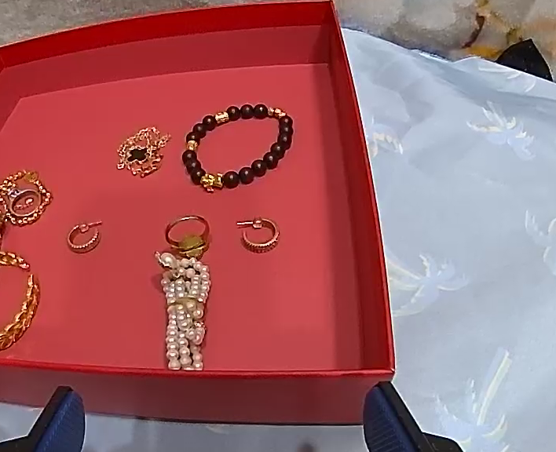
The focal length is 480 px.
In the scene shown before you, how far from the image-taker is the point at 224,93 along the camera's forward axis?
1.001ft

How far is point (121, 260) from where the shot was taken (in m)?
0.226

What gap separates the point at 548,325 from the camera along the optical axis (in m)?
0.200

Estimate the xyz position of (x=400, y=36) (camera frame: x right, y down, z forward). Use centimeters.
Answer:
(9.9, -15.1, 36.0)

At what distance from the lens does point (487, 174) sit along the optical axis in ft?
0.839

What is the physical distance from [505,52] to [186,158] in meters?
0.285

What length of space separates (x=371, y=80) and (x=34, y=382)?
268 mm

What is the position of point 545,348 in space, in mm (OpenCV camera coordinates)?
(124, 52, 194)

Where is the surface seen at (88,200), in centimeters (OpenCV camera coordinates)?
(-10.4, -1.5, 25.4)

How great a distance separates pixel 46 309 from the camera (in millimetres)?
210

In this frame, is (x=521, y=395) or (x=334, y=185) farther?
(x=334, y=185)

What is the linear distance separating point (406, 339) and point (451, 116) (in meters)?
0.150

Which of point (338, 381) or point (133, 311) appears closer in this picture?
point (338, 381)

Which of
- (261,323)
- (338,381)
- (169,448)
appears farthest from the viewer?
(261,323)

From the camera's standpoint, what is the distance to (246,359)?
0.625 feet

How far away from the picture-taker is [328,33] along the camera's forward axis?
0.987 ft

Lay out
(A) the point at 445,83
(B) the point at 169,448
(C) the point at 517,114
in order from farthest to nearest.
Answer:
(A) the point at 445,83 > (C) the point at 517,114 > (B) the point at 169,448

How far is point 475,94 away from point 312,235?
0.163m

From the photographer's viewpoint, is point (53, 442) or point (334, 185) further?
point (334, 185)

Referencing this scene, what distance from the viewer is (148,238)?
0.233 metres

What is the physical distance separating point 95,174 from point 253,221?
103 mm

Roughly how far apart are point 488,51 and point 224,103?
231mm

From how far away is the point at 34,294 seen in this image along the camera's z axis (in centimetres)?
21.0
